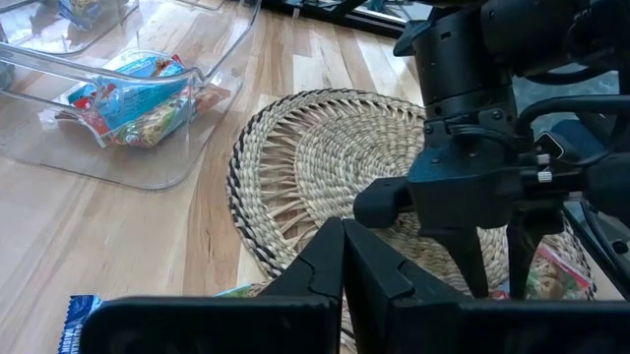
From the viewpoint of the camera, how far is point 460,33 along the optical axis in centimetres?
19.2

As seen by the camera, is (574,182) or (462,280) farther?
(462,280)

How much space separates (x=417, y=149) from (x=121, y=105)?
12.54 inches

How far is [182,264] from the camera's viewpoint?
0.722 feet

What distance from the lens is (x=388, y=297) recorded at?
59 mm

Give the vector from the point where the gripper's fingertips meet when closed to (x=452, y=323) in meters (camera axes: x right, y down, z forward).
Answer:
(0.006, -0.002, -0.071)

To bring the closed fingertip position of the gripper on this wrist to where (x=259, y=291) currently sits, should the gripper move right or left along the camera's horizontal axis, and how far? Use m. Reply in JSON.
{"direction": "left", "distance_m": 0.050}

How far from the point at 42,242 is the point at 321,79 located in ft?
1.25

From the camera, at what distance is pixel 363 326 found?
76mm

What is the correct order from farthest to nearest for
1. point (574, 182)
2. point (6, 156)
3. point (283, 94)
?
point (283, 94)
point (6, 156)
point (574, 182)

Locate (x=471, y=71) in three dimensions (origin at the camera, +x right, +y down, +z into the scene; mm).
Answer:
(94, -66, 194)

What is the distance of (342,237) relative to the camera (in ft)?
0.28

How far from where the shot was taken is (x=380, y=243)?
0.08 m

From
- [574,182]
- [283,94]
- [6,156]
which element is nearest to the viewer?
[574,182]

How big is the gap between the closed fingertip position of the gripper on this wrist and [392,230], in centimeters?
19.0

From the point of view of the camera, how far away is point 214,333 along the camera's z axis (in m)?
0.03

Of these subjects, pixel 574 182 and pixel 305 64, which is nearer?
pixel 574 182

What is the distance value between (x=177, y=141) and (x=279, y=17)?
43.3 centimetres

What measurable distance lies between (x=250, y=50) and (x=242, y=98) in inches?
5.58

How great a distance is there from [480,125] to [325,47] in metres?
0.44

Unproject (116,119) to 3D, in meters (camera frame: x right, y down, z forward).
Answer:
(-0.177, -0.053, 0.278)

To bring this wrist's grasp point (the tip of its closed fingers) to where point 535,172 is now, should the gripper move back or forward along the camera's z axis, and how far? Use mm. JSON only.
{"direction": "forward", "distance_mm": 68}

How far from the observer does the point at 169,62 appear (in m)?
0.34

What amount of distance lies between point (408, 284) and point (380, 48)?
0.65 metres

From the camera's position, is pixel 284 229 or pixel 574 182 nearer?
pixel 574 182

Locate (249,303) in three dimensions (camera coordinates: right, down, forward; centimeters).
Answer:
(-0.7, 1.3, 3.4)

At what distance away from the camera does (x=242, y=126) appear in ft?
1.14
